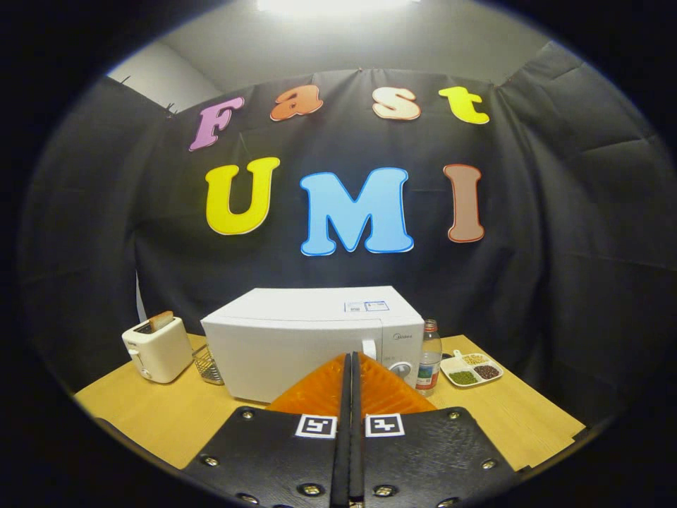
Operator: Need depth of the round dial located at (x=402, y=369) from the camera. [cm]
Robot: roughly 34.2 cm
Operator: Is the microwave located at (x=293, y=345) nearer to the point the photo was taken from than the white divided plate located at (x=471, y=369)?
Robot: yes
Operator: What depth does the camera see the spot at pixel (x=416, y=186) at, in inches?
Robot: roughly 27.0 in
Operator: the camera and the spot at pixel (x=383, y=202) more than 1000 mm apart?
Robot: no
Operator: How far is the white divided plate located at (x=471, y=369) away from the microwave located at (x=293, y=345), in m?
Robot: roughly 0.446 m
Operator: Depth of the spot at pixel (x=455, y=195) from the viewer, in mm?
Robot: roughly 668 mm
